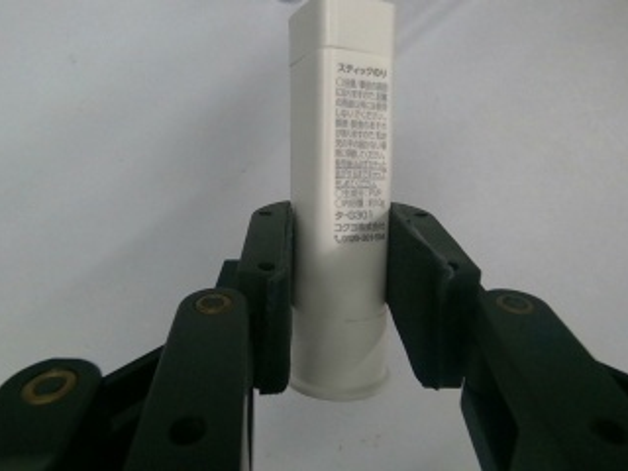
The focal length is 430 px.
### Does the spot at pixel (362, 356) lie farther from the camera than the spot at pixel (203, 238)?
no

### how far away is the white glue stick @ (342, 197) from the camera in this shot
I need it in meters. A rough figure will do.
0.10 m

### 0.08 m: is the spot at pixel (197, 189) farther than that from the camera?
yes

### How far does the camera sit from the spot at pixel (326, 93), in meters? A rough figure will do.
0.09 m

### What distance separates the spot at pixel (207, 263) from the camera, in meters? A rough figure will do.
0.16 m

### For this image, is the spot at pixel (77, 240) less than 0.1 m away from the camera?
no

